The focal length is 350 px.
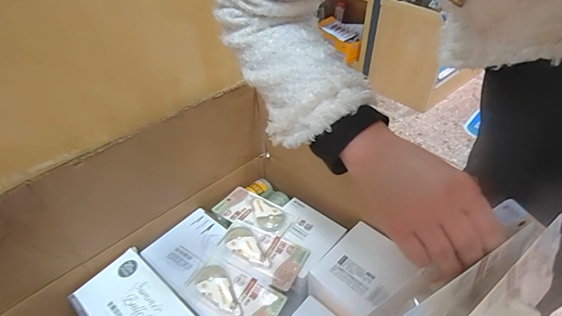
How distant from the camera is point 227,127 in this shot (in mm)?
654

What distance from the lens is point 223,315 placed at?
54.0cm

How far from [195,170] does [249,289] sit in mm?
242

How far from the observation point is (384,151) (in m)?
0.282

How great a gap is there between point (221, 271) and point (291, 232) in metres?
0.151

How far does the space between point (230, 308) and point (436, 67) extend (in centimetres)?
126.6

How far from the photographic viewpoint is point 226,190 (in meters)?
0.759

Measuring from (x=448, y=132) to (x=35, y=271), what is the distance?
1.322 metres

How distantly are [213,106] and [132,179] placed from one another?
180 mm

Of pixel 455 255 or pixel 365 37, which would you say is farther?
pixel 365 37

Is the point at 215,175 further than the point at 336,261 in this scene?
Yes

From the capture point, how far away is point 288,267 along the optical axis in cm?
60.6

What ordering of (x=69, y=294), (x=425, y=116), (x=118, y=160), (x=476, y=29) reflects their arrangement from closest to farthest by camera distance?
1. (x=476, y=29)
2. (x=118, y=160)
3. (x=69, y=294)
4. (x=425, y=116)

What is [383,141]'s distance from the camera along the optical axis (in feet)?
0.944

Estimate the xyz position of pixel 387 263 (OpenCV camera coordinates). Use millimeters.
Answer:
(183, 181, 591)

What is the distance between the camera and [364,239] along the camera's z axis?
63.8 cm

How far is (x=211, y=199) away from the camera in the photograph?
2.420 feet

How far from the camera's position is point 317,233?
2.207ft

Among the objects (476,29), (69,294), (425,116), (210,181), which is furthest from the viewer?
(425,116)

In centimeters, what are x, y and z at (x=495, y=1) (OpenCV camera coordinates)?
(13.3, -9.7, 21.6)

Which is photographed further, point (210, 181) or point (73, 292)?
point (210, 181)

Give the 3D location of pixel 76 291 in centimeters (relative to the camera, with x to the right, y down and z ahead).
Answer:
(-34.0, 22.1, 57.5)

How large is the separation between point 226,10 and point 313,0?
0.083 m
